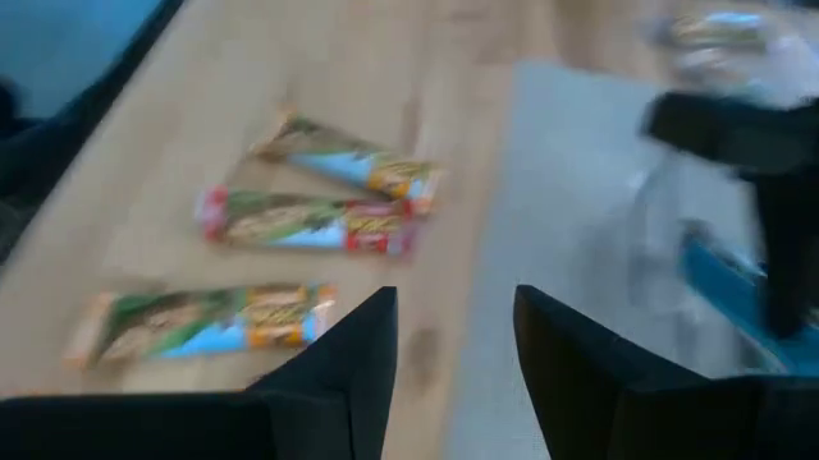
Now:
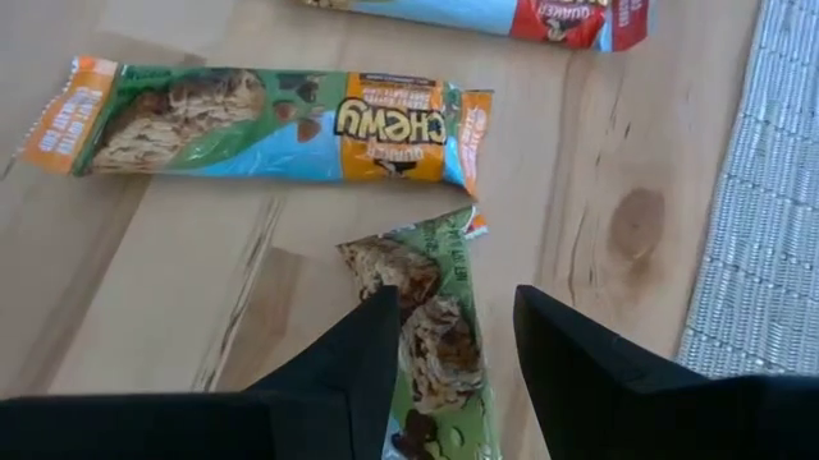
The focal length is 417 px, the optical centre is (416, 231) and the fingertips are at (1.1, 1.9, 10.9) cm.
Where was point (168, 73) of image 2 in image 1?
[144, 300]
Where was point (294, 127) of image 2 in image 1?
[218, 323]
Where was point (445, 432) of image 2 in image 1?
out of view
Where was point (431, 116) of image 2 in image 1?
[298, 306]
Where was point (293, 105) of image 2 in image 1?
[218, 311]
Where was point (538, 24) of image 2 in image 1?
[356, 244]
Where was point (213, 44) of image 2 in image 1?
[172, 272]
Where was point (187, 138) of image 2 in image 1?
[157, 336]
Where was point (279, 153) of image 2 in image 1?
[210, 338]
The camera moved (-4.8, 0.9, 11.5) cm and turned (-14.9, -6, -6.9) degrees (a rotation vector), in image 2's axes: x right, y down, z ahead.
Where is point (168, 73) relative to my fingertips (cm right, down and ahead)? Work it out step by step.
Match in image 1: (144, 300)
Lens distortion: small
With the camera's turn undone = (144, 300) rotated by (14.9, 6, 6.9) degrees = (203, 161)
Disparity in y = 161 - 73 = 88 px
Pixels from centre = 161 - 231 = -70 px
Depth = (focal length * move down - pixels from centre * move ahead) / disparity = (417 * 0.9 - (-70) * 11.5) / 88 = (375.3 - (-805)) / 88 = 1180.3 / 88 = 13.4 cm
Right of the camera: about -8.1 cm
Down from the camera: about -5.2 cm
Offset = (right, down, depth) - fingertips = (-8.1, -5.2, 13.4) - (1.1, 1.9, 10.9) = (-9.2, -7.1, 2.5) cm
If I closed now, would that point be between the fingertips? no
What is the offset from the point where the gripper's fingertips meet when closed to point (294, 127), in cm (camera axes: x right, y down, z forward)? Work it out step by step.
Match in image 1: (218, 323)
Lens distortion: small
With the camera's turn undone = (218, 323) rotated by (14.9, 6, 6.9) degrees = (269, 191)
Disparity in y = 191 - 127 = 64 px
Pixels from centre = 191 - 231 = -40 px
Depth = (focal length * move down - pixels from centre * move ahead) / disparity = (417 * 0.9 - (-40) * 11.5) / 64 = (375.3 - (-460)) / 64 = 835.3 / 64 = 13.1 cm
Right of the camera = (x - centre x) * depth / focal length = (294 - 416) * 13.1 / 417 = -3.8 cm
Down from the camera = (y - centre y) * depth / focal length = (127 - 231) * 13.1 / 417 = -3.3 cm
Offset = (right, down, depth) - fingertips = (-3.8, -3.3, 13.1) - (1.1, 1.9, 10.9) = (-4.9, -5.2, 2.2) cm
If I closed now, would that point be between the fingertips? no
